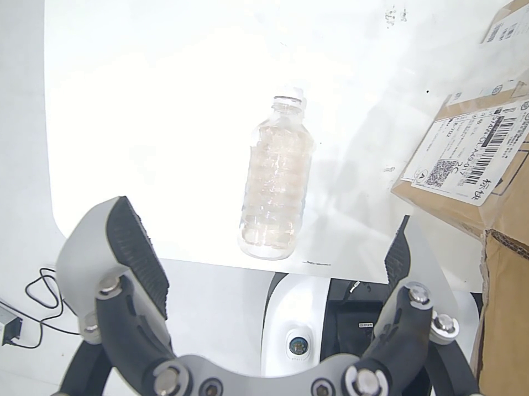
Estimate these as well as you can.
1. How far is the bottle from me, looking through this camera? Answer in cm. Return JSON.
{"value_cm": 26.5}
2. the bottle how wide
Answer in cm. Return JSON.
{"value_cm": 6.3}
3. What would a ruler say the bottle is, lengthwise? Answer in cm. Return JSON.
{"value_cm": 19.9}
